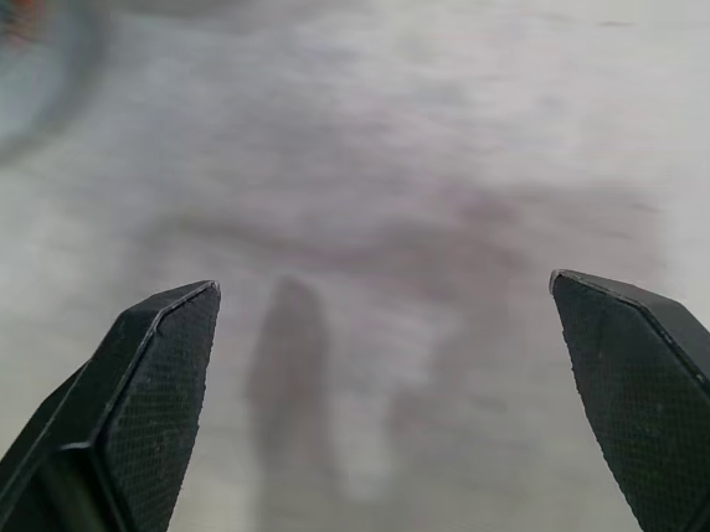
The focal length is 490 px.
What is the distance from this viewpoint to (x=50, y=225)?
0.537ft

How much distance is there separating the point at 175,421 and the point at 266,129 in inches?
4.82

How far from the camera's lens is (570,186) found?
0.15 metres

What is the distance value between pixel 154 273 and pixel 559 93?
14.8cm

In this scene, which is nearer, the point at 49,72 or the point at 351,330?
the point at 351,330

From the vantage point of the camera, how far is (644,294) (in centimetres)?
8.0

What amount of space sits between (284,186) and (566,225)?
8.8cm

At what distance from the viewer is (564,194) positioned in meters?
0.15

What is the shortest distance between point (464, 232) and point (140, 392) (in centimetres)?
10.8

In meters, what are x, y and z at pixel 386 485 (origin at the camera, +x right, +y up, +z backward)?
(0.008, -0.053, -0.121)

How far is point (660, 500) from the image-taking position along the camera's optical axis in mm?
69

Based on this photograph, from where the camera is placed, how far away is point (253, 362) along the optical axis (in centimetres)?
13.8

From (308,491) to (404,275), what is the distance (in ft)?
0.21

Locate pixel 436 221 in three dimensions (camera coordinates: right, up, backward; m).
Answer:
(0.025, 0.014, -0.152)

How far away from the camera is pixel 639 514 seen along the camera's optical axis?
0.07 metres

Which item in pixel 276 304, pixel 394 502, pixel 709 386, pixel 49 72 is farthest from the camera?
pixel 49 72

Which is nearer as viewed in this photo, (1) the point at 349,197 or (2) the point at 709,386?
(2) the point at 709,386

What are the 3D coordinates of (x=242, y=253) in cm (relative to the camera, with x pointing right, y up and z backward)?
(-3.5, 0.4, -15.3)

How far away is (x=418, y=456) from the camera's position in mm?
123

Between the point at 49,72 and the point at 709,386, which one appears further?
the point at 49,72

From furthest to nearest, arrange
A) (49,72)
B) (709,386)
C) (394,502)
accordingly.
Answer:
(49,72)
(394,502)
(709,386)

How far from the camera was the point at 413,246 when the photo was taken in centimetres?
14.9

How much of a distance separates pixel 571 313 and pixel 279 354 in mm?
77
